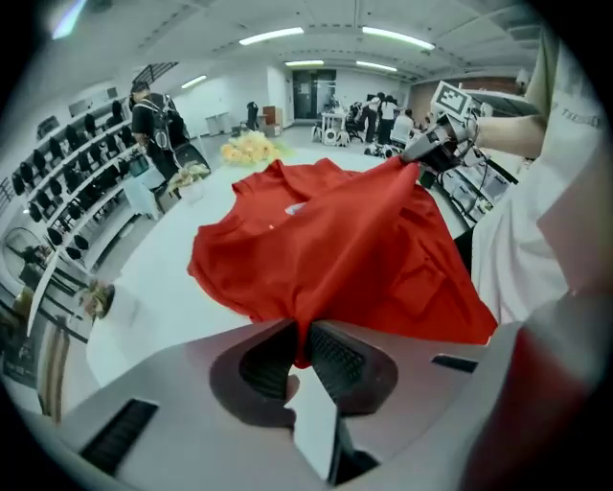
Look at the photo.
Relative to the camera, the surface at (x=235, y=308) sits at a depth of 137 millimetres.
The surface at (x=201, y=322) is at a depth of 135 millimetres.
The distance from the camera to the surface at (x=344, y=142) comes out to 2985 millimetres.
From the viewpoint of this photo, the surface at (x=238, y=175) is 355 millimetres away.
Checking the surface at (x=241, y=116) against the surface at (x=172, y=284), the one with less depth is the surface at (x=172, y=284).
From the look of it, the surface at (x=285, y=116) is 4448 millimetres from the camera.
The straight-line distance between the surface at (x=201, y=322) and the surface at (x=172, y=284) is 80 millimetres.
